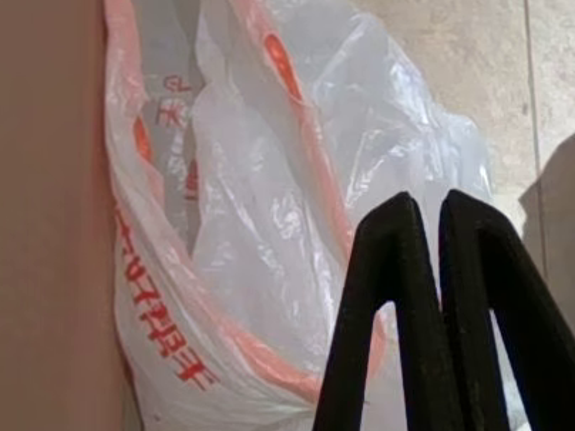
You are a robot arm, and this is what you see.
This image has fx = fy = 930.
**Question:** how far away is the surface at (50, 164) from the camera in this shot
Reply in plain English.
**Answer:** The z-distance from the camera to the surface at (50, 164) is 45.0 cm.

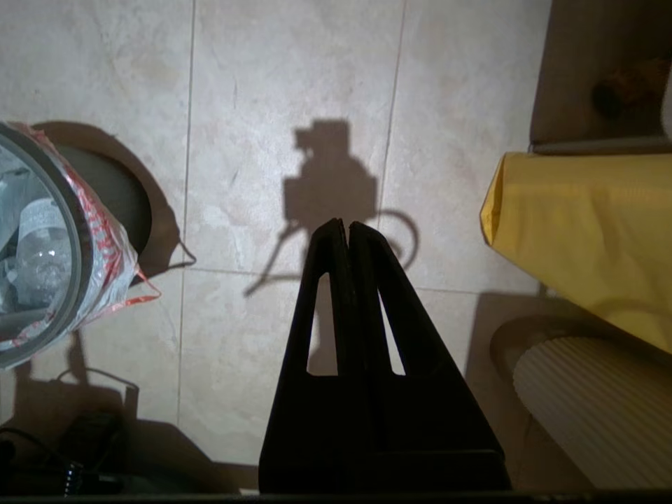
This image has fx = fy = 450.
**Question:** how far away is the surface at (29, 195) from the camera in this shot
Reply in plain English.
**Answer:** The z-distance from the camera to the surface at (29, 195) is 49.9 cm.

